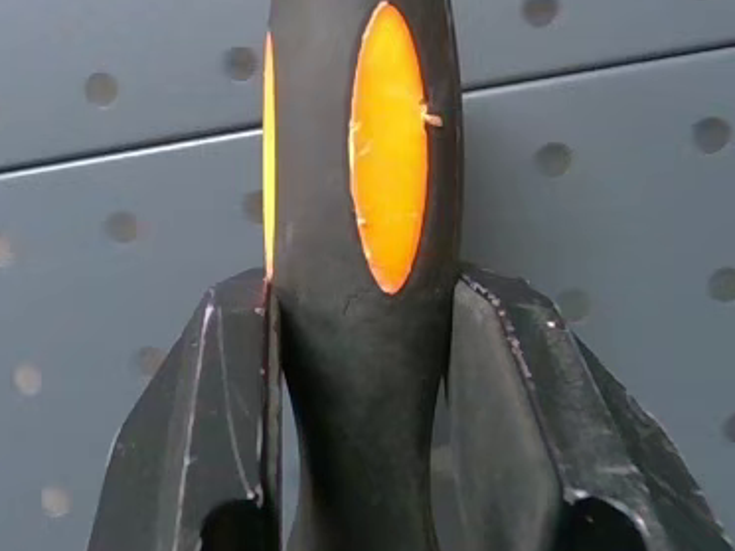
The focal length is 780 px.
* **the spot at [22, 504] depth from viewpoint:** 147 mm
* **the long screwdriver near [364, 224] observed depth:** 87 mm
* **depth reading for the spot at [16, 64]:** 128 mm
